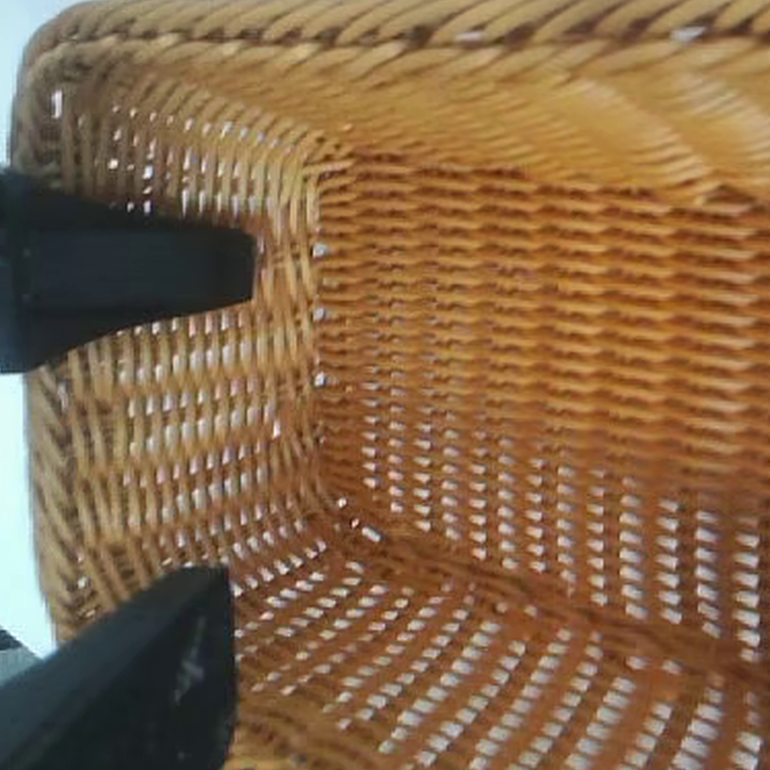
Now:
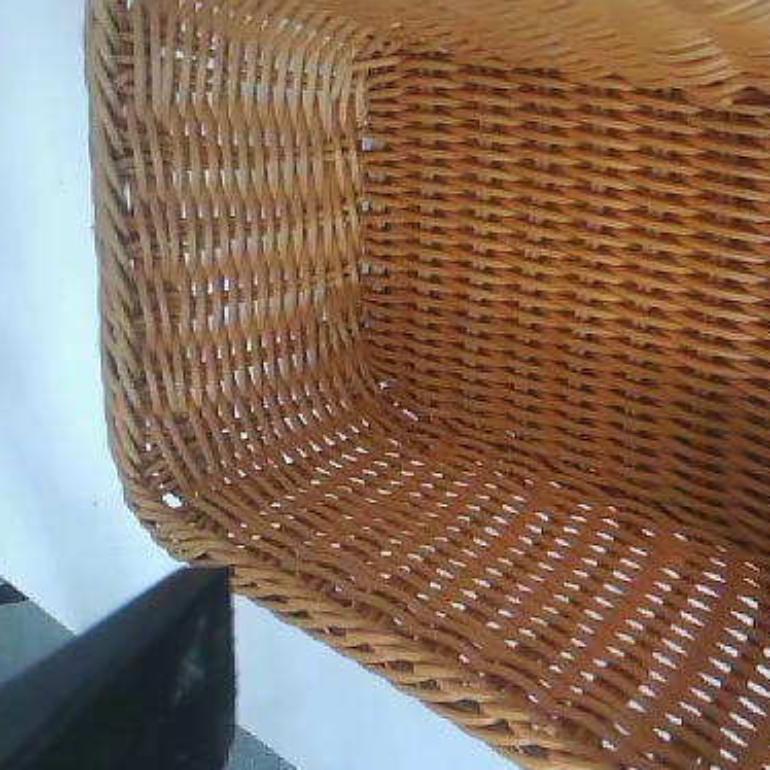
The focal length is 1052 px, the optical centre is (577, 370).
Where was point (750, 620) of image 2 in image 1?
[752, 765]
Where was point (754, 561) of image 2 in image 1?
[754, 693]
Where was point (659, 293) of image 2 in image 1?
[636, 401]
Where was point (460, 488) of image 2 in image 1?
[426, 618]
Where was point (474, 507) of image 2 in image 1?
[442, 639]
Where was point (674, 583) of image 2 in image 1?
[665, 723]
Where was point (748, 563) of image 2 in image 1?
[747, 696]
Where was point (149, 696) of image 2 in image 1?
on the gripper
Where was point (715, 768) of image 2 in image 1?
out of view
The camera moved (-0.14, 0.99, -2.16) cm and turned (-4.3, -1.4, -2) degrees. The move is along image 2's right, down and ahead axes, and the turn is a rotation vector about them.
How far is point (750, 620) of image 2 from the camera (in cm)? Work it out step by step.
In image 1: (752, 765)
Lens distortion: small
Without the rotation = (752, 765) rotated by (4.3, 1.4, 2) degrees = (762, 685)
Shift in y = 685 - 620 = 65 px
Pixels from centre = 685 - 370 = 315 px
Depth = (focal length * move down - pixels from centre * move ahead) / shift = (1052 * 0.99 - 315 * (-2.16)) / 65 = (1041.48 - (-680.4)) / 65 = 1721.88 / 65 = 26.5 cm
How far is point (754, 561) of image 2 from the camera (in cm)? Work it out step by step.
In image 1: (754, 693)
Lens distortion: small
Without the rotation = (754, 693) rotated by (4.3, 1.4, 2) degrees = (767, 616)
Shift in y = 616 - 561 = 55 px
Pixels from centre = 616 - 370 = 246 px
Depth = (focal length * move down - pixels from centre * move ahead) / shift = (1052 * 0.99 - 246 * (-2.16)) / 55 = (1041.48 - (-531.36)) / 55 = 1572.84 / 55 = 28.6 cm
